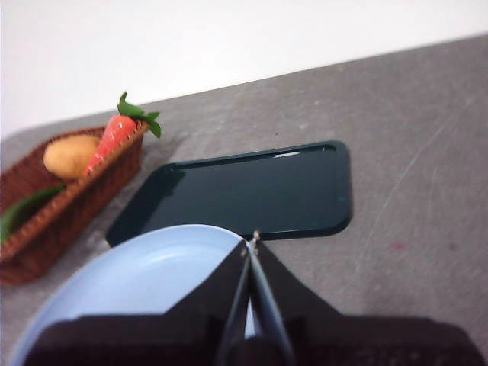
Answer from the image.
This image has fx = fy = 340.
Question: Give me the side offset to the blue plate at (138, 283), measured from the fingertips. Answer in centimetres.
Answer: Left: 10.0 centimetres

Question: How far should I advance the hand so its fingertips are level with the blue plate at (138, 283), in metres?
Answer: 0.151 metres

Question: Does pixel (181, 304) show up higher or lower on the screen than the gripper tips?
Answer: Lower

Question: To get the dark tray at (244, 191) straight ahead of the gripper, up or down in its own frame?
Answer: Down

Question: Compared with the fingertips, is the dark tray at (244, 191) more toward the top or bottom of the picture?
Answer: Top

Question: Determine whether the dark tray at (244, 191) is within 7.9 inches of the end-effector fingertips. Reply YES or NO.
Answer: NO

